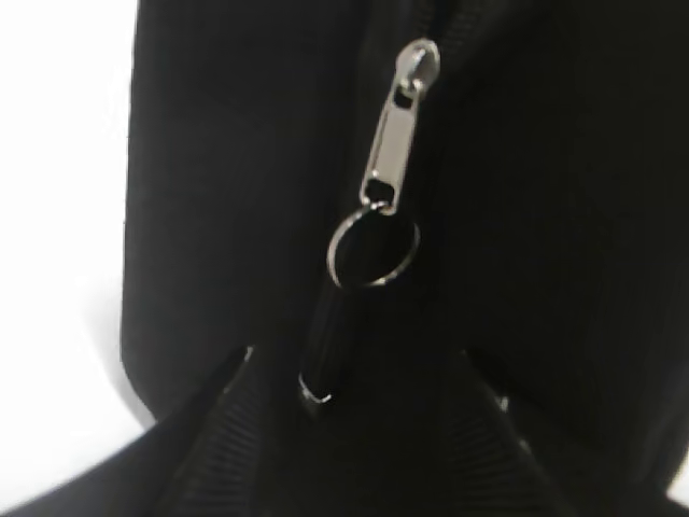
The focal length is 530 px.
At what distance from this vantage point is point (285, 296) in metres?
0.13

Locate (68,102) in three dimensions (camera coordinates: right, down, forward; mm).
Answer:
(-146, -74, 279)

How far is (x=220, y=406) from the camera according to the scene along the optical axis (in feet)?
0.29

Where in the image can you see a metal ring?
[371, 251]

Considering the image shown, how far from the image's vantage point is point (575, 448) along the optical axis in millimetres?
79

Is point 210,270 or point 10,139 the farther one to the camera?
point 10,139

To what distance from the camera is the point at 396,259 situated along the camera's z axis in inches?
4.34

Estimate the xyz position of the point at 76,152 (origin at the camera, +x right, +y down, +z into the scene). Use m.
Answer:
(-0.127, -0.043, 0.251)

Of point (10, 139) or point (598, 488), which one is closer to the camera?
point (598, 488)

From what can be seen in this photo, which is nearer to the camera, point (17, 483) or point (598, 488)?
point (598, 488)

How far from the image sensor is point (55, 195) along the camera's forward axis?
8.90 inches

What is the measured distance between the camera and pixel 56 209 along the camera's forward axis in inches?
8.67

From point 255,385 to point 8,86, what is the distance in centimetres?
25.9

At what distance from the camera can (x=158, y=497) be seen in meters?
0.06

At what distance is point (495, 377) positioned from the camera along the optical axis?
0.10 metres

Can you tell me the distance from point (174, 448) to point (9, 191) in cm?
19.4

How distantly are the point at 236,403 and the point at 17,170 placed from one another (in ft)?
0.65
